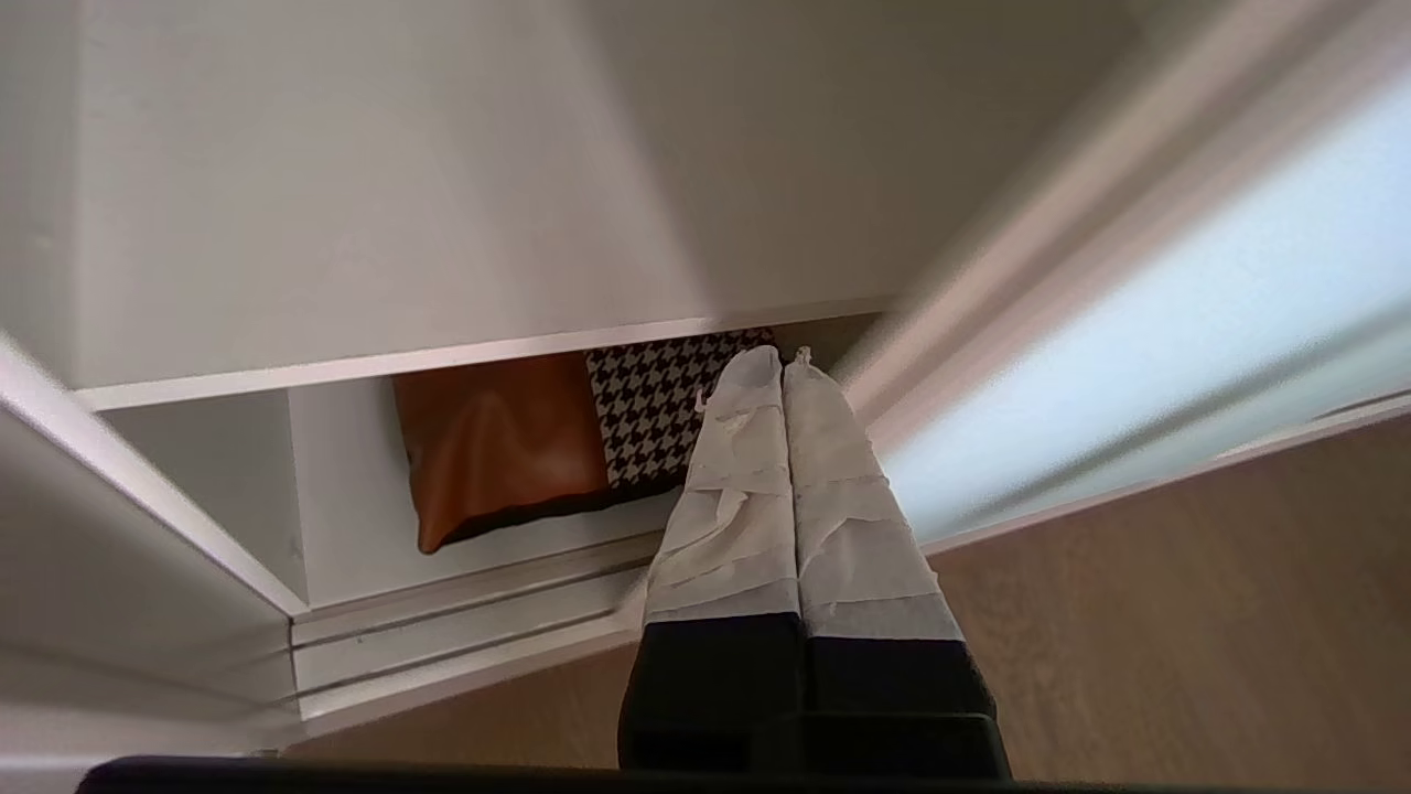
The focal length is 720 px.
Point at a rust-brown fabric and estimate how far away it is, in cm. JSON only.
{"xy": [502, 437], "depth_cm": 66.5}
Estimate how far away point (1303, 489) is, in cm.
124.6
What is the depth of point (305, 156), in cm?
33.3
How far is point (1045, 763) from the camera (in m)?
0.868
